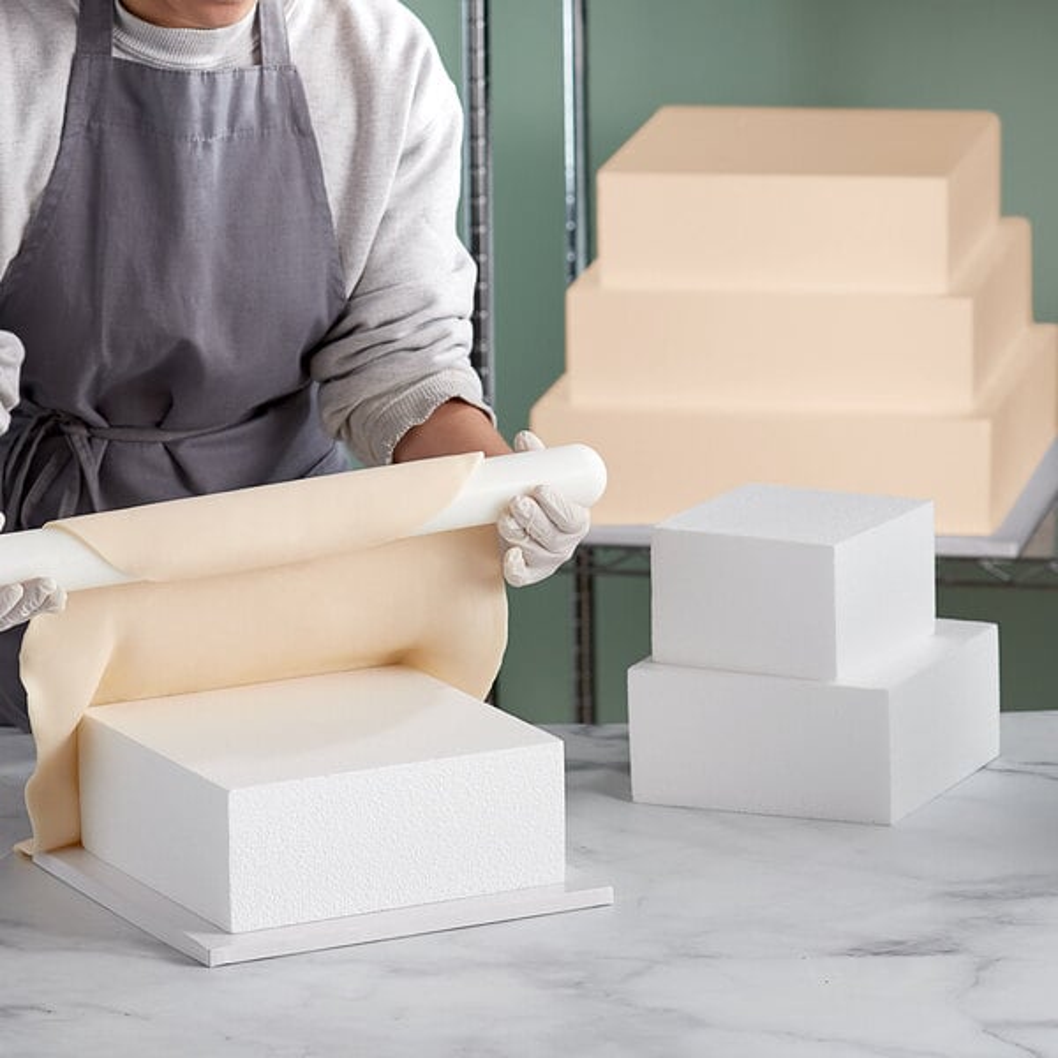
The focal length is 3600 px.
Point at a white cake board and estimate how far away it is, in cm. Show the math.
Location: (304, 935)
Edges: (34, 861), (610, 903)
Size in the image = √((610 - 34)² + (903 - 861)²) = 578 px
True size ≈ 37.7 cm
Depth = focal length × true size / size in the image = 3600 × 37.7 / 578 = 234.8 cm
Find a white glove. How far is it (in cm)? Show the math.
Location: (538, 528)
Edges: (535, 582), (542, 441)
Size in the image = √((542 - 535)² + (582 - 441)²) = 141 px
True size ≈ 10.0 cm
Depth = focal length × true size / size in the image = 3600 × 10.0 / 141 = 255.3 cm
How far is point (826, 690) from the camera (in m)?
2.54
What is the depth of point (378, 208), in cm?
292.2
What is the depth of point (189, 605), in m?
2.46
